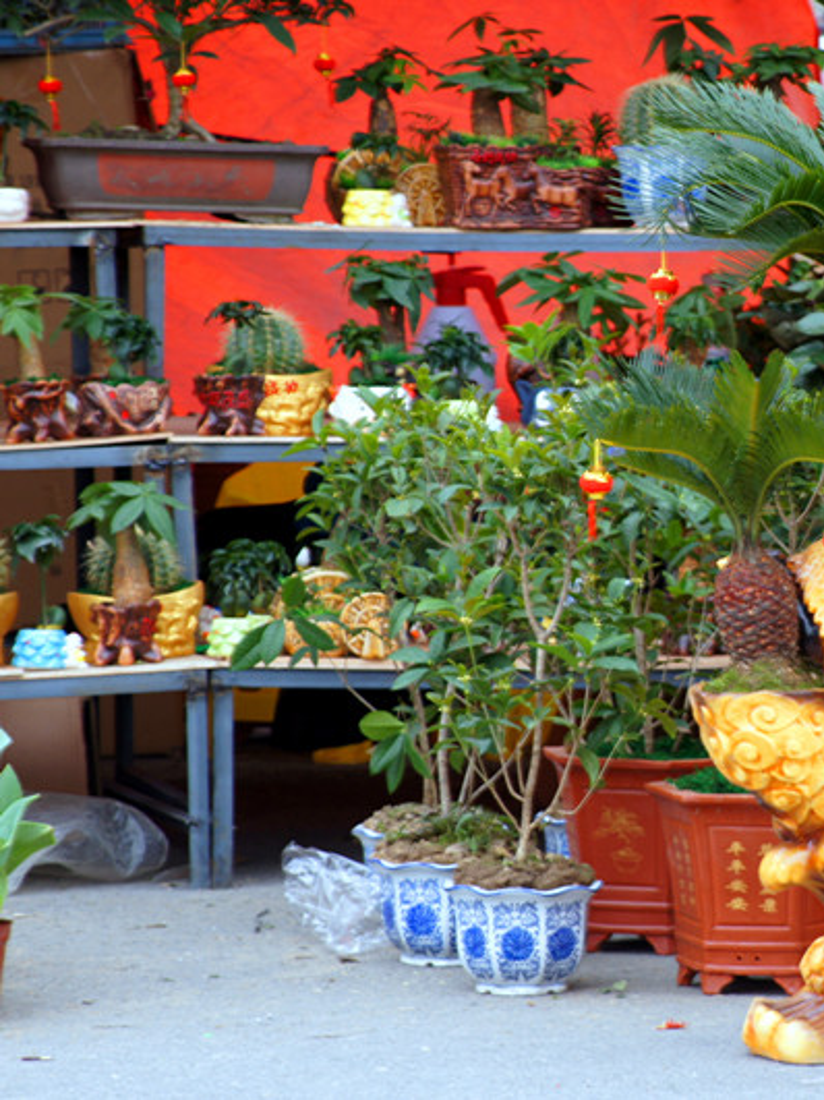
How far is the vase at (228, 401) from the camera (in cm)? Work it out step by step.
Edge pixels: (195, 392), (263, 392)
Real size ≈ 12.0 cm
Size in the image = 263 - 195 = 68 px
Focal length ≈ 8930 px
Distance from the camera = focal length × real size / size in the image = 8930 × 12.0 / 68 = 1575.9 cm
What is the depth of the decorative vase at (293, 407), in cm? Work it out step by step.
Edge pixels: (259, 403), (327, 403)
Real size ≈ 12.1 cm
Size in the image = 327 - 259 = 68 px
Distance from the camera = focal length × real size / size in the image = 8930 × 12.1 / 68 = 1589.0 cm
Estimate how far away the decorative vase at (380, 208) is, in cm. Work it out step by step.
Edge pixels: (341, 209), (409, 210)
Real size ≈ 12.2 cm
Size in the image = √((409 - 341)² + (210 - 209)²) = 68 px
Distance from the camera = focal length × real size / size in the image = 8930 × 12.2 / 68 = 1602.1 cm
